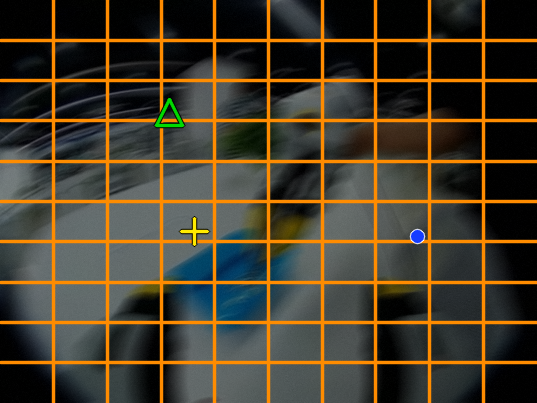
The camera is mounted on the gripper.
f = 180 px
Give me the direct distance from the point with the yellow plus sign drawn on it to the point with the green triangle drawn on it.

About 582.7 centimeters, straight-line.

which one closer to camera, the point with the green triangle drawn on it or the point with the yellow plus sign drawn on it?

Closer: the point with the yellow plus sign drawn on it

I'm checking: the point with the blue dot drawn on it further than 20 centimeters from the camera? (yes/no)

yes

